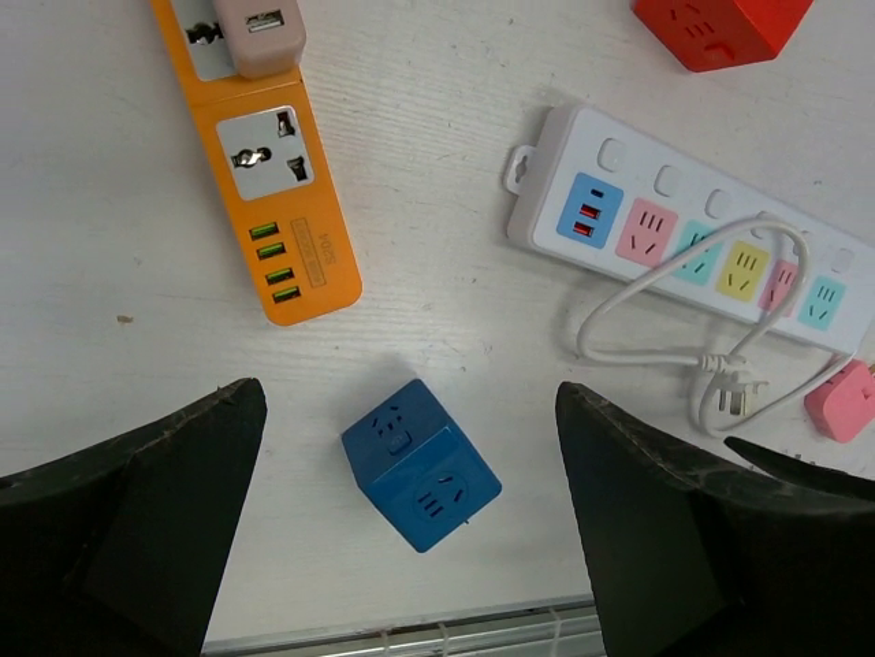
If the robot moves its gripper to the right, does the gripper move toward the power strip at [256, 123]?
1: Yes 2: No
Answer: 2
Against the blue plug, is the power strip down or up in the picture?
1: up 2: down
Answer: 1
Toward the blue plug: must the power strip shift left or right in the frame?
1: left 2: right
Answer: 2
Does the gripper overshoot the blue plug with its fingertips when it advances 0.02 m in its pointing direction?
1: No 2: Yes
Answer: 1
